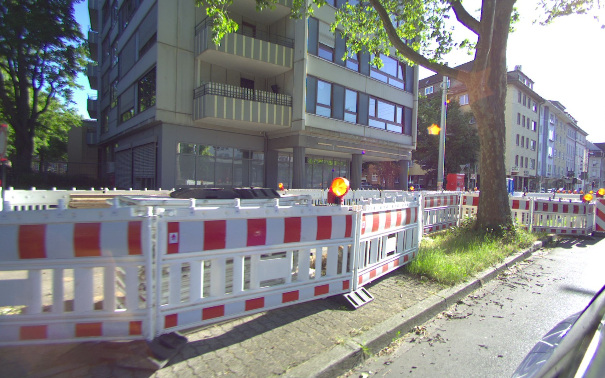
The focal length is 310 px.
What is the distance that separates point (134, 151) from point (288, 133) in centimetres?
839

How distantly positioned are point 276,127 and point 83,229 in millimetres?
13824

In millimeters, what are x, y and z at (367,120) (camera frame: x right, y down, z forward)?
(4024, -3626, 18212)

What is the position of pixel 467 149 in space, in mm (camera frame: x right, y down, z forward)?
(21222, -4360, 39235)

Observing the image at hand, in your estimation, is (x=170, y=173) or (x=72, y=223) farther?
(x=170, y=173)

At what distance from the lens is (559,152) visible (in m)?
56.2

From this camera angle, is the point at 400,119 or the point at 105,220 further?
the point at 400,119

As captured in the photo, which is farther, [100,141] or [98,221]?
[100,141]

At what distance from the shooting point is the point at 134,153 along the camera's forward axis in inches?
661

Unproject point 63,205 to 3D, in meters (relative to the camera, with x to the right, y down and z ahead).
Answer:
(-6.19, 0.50, 8.23)

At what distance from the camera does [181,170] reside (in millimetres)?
14165

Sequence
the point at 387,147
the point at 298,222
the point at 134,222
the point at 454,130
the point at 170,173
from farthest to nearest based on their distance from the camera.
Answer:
1. the point at 454,130
2. the point at 387,147
3. the point at 170,173
4. the point at 298,222
5. the point at 134,222

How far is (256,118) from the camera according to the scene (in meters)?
14.3

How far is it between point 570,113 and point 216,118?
68.3m

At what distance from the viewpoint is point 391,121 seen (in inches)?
783

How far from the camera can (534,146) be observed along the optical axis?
46143 mm

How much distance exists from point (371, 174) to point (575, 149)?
1729 inches

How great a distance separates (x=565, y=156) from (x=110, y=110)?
73.6 metres

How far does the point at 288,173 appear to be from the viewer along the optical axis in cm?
1820

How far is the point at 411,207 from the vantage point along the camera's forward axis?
5.13m

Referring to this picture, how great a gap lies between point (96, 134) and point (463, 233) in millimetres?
28490

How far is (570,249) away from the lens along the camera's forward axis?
7.45m

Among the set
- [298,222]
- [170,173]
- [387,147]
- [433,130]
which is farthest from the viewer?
[433,130]
